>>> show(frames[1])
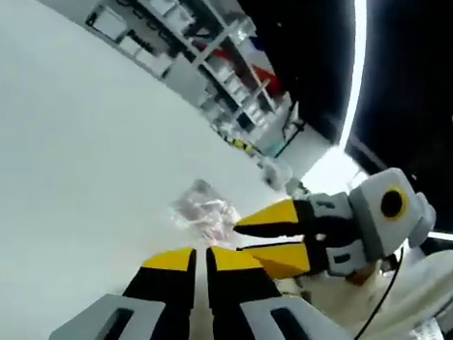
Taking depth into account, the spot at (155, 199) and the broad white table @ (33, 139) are 4.6 in apart.
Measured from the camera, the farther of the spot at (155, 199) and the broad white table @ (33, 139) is the spot at (155, 199).
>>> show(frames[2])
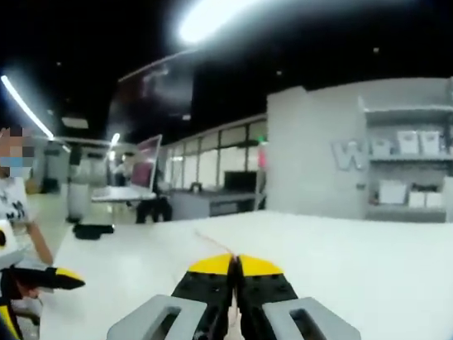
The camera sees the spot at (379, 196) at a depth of 61.8 in.
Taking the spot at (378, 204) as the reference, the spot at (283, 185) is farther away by 44.3 in.
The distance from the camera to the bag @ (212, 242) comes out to 21.6 in.
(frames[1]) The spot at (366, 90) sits 106.3 in from the camera.
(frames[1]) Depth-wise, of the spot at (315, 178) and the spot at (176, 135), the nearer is the spot at (176, 135).
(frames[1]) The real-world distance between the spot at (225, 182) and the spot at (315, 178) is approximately 183.3 in.
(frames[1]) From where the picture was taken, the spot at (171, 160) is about 11.2 in away.
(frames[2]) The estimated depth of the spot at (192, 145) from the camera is 206.5 in.
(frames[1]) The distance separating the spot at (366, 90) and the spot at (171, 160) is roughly 145.8 in.
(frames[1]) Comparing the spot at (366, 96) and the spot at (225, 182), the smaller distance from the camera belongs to the spot at (225, 182).
